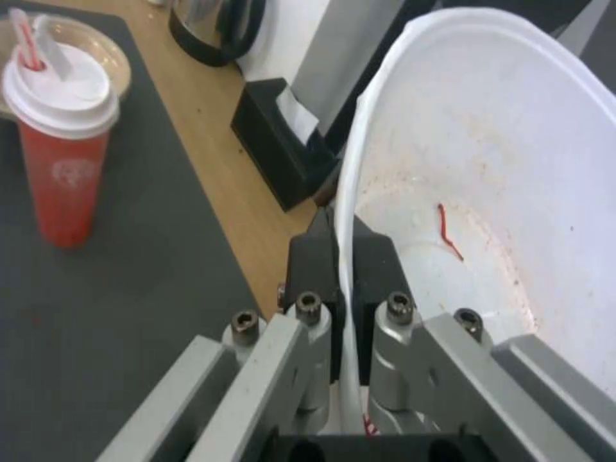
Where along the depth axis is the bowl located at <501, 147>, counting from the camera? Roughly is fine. 19 cm.
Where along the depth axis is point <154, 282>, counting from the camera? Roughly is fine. 46 cm.
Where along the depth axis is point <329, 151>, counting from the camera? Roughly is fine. 70 cm.
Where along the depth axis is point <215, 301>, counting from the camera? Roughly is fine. 50 cm.
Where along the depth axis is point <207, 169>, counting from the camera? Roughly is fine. 61 cm.
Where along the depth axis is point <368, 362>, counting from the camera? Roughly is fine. 10 cm.
